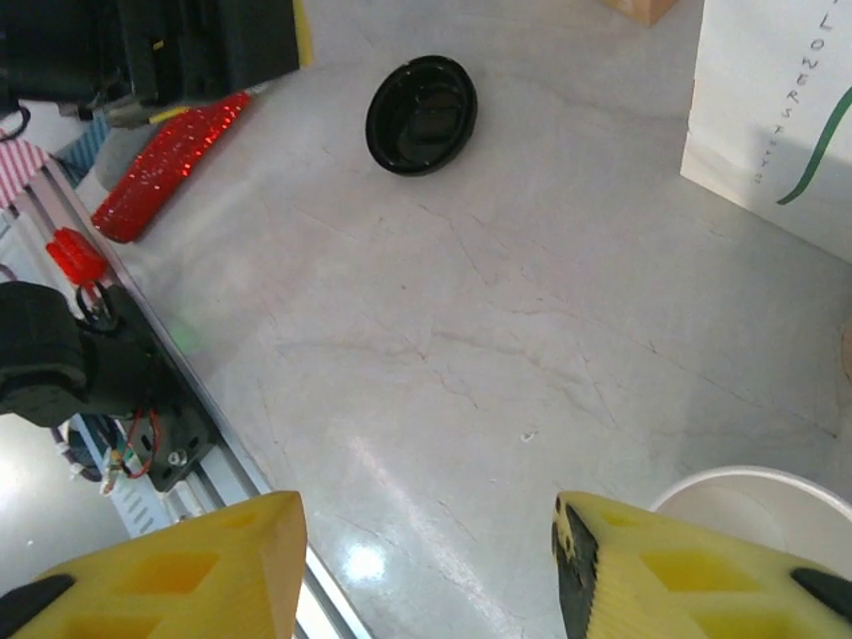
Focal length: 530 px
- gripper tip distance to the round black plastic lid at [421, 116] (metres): 0.37
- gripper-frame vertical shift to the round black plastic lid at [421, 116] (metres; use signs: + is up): 0.04
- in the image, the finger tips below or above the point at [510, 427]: below
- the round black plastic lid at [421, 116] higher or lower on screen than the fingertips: higher
